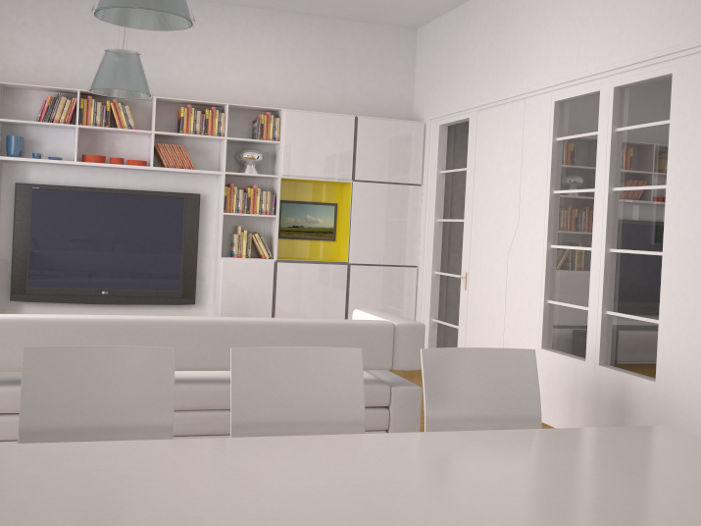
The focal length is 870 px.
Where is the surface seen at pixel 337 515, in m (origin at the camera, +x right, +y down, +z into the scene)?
(-0.03, 0.56, 1.93)

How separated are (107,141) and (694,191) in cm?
545

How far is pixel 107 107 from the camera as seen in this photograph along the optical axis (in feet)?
26.2

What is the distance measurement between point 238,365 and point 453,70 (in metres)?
5.80

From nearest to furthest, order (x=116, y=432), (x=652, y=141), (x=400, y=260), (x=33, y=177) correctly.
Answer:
(x=116, y=432) < (x=652, y=141) < (x=33, y=177) < (x=400, y=260)

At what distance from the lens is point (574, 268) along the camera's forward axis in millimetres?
6142

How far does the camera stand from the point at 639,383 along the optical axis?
5308 millimetres

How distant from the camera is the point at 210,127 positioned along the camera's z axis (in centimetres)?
826

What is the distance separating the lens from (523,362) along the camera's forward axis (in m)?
3.32

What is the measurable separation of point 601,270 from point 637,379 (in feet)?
2.59

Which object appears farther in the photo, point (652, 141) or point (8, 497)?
point (652, 141)

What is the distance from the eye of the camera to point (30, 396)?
9.10 ft

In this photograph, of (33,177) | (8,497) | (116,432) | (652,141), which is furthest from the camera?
(33,177)

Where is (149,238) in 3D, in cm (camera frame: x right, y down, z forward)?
(-190, -23, 830)

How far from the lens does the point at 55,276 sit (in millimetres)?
8072

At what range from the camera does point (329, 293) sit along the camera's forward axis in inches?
339

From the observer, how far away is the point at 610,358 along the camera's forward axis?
5.69 meters

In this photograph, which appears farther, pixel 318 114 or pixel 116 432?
pixel 318 114

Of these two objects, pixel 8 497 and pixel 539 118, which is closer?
pixel 8 497

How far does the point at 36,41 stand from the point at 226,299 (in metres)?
2.96

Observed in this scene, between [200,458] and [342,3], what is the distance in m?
6.64

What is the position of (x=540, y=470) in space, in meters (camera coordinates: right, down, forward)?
(0.52, 0.57, 2.38)

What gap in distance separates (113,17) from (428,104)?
5102mm
